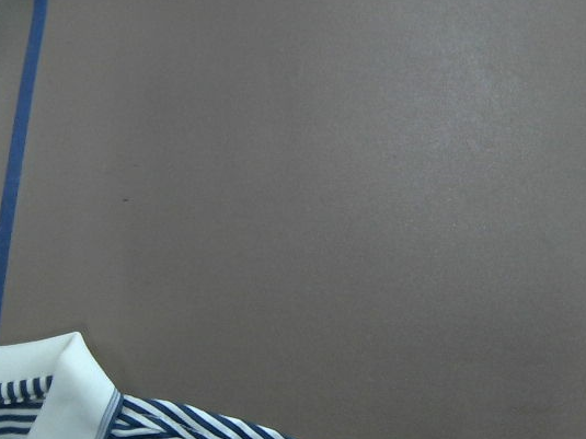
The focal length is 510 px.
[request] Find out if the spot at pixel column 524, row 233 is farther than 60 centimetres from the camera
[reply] no
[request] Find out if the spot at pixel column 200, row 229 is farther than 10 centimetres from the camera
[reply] yes
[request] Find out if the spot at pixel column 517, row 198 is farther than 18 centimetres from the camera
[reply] yes
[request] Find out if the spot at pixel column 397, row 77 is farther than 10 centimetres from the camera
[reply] yes
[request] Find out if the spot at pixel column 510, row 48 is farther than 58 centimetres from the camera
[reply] no
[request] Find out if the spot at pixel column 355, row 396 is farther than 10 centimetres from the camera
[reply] yes
